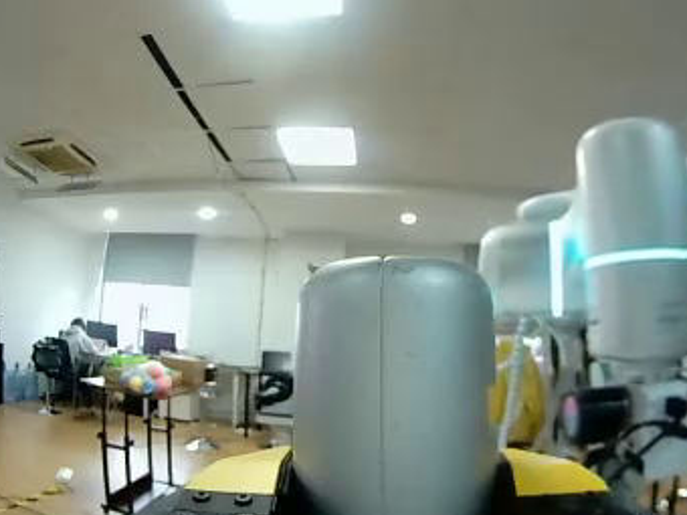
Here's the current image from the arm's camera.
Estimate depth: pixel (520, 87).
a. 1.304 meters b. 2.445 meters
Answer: b.
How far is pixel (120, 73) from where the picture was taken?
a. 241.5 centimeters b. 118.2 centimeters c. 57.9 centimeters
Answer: a.
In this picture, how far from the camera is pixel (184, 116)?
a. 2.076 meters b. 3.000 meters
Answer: b.
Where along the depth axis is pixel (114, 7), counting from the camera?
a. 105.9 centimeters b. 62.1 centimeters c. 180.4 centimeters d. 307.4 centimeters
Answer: c.
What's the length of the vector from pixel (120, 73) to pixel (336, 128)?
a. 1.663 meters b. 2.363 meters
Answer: a.
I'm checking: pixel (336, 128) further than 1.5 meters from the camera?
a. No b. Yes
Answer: b.
